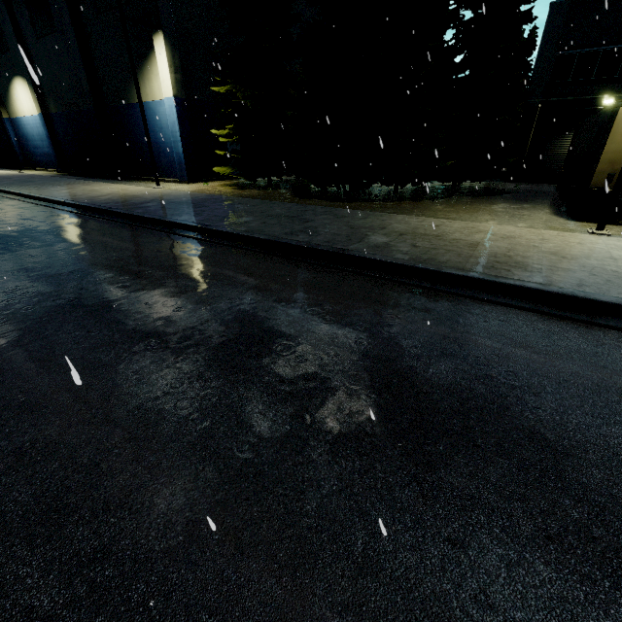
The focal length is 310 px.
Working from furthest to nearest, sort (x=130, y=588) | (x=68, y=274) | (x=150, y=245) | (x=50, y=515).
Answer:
(x=150, y=245) > (x=68, y=274) > (x=50, y=515) > (x=130, y=588)

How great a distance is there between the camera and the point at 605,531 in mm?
2252

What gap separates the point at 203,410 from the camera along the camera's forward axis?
329 cm

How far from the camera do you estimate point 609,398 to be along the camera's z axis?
3.43m

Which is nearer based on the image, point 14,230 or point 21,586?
point 21,586

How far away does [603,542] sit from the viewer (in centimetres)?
219

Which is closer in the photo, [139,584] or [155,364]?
[139,584]

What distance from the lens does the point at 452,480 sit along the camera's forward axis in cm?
259

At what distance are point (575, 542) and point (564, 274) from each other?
5454mm

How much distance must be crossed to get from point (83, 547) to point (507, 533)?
3.00m

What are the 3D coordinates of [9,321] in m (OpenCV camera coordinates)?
(-4.83, 0.16, 4.98)

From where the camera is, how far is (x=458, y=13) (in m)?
13.2

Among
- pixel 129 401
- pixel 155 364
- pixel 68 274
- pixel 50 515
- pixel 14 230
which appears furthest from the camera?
pixel 14 230

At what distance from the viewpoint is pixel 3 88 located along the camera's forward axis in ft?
108

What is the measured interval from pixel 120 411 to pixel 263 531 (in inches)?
79.9

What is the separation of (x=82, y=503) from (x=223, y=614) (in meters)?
1.42

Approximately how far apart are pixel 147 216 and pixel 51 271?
15.7 feet

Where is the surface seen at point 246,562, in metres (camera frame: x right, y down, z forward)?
(-0.43, 1.69, 2.09)

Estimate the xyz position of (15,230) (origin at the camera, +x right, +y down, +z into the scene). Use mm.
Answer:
(-9865, -2673, 10367)

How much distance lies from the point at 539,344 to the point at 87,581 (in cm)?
538

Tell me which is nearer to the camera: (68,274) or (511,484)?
(511,484)

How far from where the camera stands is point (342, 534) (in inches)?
88.0

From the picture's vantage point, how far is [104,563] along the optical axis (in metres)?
2.08
